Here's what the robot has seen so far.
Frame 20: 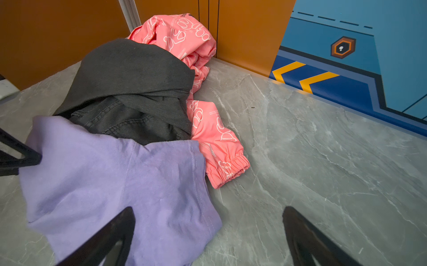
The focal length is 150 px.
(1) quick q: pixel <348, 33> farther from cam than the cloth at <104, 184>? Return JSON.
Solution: {"estimate": true}
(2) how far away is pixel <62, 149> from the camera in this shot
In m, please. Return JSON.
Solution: {"estimate_m": 0.214}
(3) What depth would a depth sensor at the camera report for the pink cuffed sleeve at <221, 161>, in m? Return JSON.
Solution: {"estimate_m": 0.285}
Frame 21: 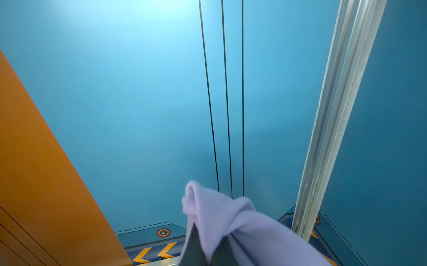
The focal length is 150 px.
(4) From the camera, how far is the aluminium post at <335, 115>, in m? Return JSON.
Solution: {"estimate_m": 0.345}
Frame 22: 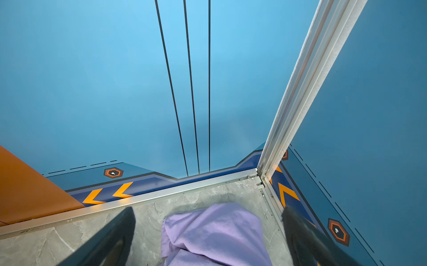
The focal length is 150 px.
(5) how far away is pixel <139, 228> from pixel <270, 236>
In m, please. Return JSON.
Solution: {"estimate_m": 0.351}
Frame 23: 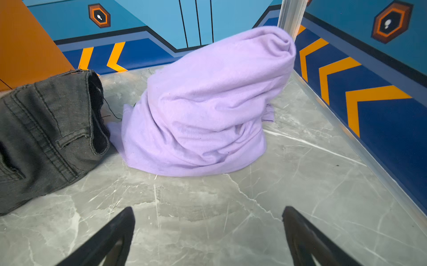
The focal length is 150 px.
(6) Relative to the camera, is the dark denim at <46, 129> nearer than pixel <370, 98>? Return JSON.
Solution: {"estimate": true}
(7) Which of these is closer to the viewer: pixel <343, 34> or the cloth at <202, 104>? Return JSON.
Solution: {"estimate": "cloth at <202, 104>"}
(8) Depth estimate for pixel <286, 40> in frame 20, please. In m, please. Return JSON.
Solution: {"estimate_m": 0.407}
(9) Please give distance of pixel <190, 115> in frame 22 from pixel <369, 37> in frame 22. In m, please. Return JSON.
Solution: {"estimate_m": 0.322}
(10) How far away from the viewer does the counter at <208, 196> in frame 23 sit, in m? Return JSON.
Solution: {"estimate_m": 0.191}
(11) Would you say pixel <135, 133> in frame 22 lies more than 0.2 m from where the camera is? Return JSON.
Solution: {"estimate": true}
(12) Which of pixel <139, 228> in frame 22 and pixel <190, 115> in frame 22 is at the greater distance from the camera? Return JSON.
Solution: {"estimate": "pixel <139, 228> in frame 22"}
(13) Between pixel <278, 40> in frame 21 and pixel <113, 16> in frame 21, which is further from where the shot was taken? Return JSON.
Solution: {"estimate": "pixel <278, 40> in frame 21"}
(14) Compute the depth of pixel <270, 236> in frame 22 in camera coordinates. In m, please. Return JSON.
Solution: {"estimate_m": 0.393}
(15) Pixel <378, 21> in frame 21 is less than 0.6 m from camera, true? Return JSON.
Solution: {"estimate": true}
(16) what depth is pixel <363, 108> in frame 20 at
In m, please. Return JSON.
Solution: {"estimate_m": 0.403}
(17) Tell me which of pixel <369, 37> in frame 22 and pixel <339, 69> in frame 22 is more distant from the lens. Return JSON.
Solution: {"estimate": "pixel <339, 69> in frame 22"}
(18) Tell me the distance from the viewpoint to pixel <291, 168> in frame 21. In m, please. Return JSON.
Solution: {"estimate_m": 0.443}
